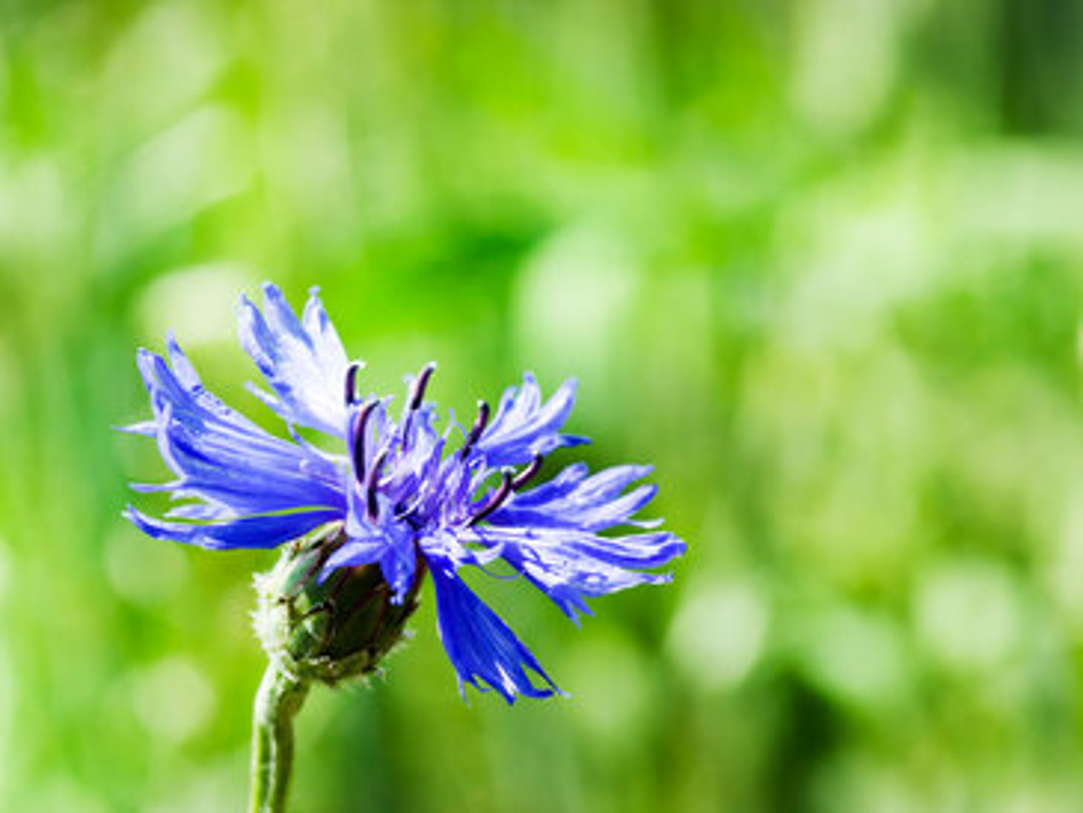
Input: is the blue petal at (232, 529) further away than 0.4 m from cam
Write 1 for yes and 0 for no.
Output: 0
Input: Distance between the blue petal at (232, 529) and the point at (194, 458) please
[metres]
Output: The distance from the blue petal at (232, 529) to the point at (194, 458) is 0.006 m.
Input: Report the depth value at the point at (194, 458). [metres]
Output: In camera coordinates, the point at (194, 458) has a depth of 0.171 m.
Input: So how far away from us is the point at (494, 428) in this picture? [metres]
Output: The photo places the point at (494, 428) at a depth of 0.189 m.
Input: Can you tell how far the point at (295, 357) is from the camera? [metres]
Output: The camera depth at the point at (295, 357) is 0.182 m.
